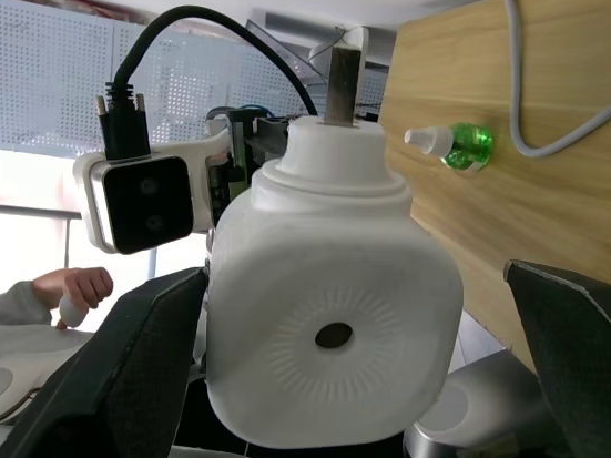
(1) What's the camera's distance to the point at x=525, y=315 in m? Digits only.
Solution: 0.096
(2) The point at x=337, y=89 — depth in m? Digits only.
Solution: 0.090
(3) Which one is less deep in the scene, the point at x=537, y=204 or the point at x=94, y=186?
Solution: point at x=94, y=186
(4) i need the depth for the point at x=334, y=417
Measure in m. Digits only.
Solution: 0.101
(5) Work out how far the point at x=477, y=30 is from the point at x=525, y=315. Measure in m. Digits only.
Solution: 0.405
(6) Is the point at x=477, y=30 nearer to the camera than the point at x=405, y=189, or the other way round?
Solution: point at x=405, y=189
